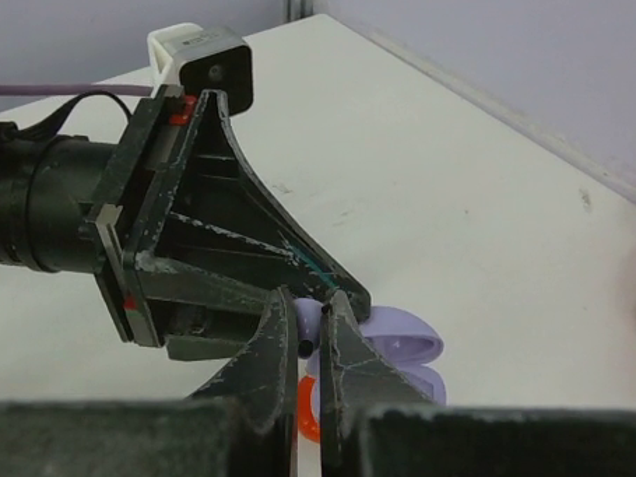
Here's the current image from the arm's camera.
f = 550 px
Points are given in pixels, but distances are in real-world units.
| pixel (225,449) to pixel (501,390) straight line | 38.2 cm |
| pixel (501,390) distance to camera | 37.9 cm |
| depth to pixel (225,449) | 3.3 cm |
